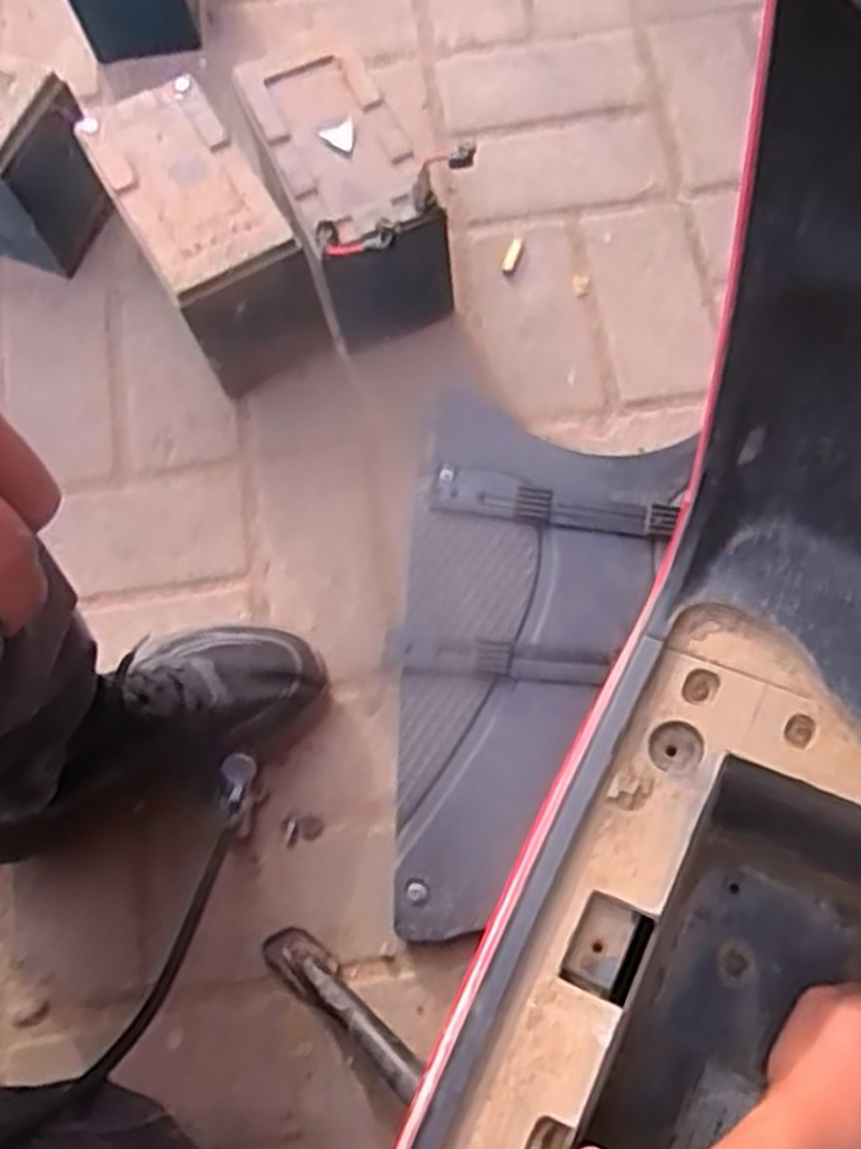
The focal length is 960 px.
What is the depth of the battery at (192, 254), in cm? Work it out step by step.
Edges: (130, 95), (295, 365)
Actual span ≈ 25.0 cm
Span in pixels = √((295 − 130)² + (365 − 95)²) = 316 px
Distance = focal length × actual span ÷ span in pixels = 960 × 25.0 ÷ 316 = 75.9 cm
